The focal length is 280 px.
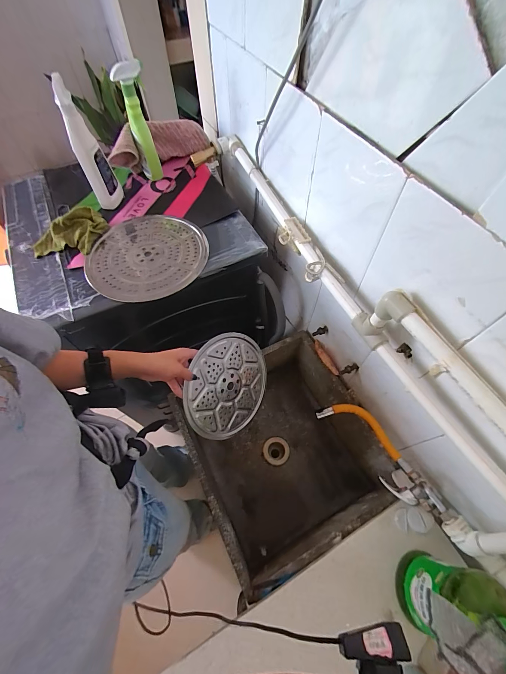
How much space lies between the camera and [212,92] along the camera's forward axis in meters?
0.781

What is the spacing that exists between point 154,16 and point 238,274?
4.246 feet

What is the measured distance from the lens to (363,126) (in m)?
0.404

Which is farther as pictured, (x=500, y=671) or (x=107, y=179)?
(x=107, y=179)

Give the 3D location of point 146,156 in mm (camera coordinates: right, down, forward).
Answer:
(-282, -477, 754)

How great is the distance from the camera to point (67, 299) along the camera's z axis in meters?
0.603

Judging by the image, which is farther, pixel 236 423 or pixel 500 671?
pixel 236 423

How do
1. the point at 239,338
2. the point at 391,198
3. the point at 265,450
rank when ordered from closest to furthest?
the point at 391,198 → the point at 239,338 → the point at 265,450

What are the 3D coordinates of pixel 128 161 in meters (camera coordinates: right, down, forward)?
(-0.337, -0.477, 0.772)

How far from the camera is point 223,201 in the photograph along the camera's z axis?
80.4cm

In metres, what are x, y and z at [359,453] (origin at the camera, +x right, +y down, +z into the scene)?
(0.302, 0.331, 0.806)

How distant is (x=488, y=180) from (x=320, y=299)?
47.1 centimetres

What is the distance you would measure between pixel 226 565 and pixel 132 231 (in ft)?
4.014

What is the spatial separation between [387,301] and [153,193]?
67.6 cm

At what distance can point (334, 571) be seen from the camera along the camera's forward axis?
54.9cm

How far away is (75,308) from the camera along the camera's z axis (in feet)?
1.919

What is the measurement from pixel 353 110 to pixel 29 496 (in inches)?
22.75

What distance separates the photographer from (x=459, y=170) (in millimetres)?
326

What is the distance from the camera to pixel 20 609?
16.1 cm

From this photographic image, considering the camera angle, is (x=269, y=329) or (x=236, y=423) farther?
(x=269, y=329)

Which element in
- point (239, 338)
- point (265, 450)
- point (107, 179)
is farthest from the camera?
point (265, 450)

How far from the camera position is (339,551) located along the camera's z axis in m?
0.565

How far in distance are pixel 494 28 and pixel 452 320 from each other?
0.301m
